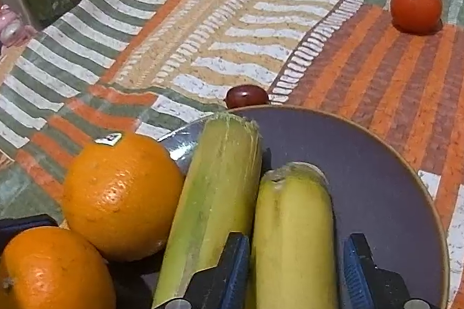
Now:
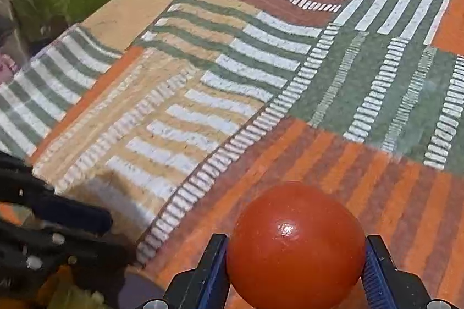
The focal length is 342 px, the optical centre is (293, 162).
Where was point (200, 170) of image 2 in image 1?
[310, 37]
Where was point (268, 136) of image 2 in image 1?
[355, 15]
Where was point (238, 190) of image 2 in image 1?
[348, 48]
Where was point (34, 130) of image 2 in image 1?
[108, 46]
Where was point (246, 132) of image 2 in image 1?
[336, 14]
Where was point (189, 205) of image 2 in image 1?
[308, 61]
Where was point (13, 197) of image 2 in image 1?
moved
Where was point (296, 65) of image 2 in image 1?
out of view
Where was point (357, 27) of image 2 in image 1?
out of view
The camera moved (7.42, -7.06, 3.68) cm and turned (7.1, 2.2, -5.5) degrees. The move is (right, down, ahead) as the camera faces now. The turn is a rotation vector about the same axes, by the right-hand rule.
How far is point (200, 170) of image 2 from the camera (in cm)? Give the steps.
Same point in image 1: (310, 37)
Lens distortion: too large to triangulate
Estimated depth ≈ 23.2 cm
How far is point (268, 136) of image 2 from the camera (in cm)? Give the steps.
Same point in image 1: (355, 15)
Lens distortion: too large to triangulate
Estimated depth ≈ 26.1 cm
